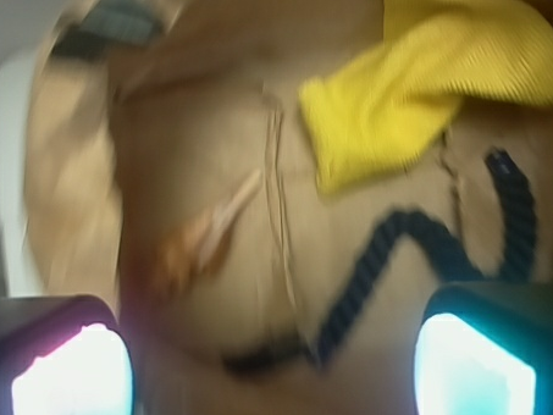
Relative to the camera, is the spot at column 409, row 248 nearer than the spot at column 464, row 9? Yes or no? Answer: No
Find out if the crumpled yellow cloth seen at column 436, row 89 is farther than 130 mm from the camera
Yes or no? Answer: Yes
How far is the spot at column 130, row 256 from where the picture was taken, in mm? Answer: About 214 mm
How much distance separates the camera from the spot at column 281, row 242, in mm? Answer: About 218 mm
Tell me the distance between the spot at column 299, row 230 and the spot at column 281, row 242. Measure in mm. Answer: About 12 mm
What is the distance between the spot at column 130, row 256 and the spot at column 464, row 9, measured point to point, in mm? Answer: About 201 mm
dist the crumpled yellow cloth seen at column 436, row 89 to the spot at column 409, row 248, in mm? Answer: About 84 mm
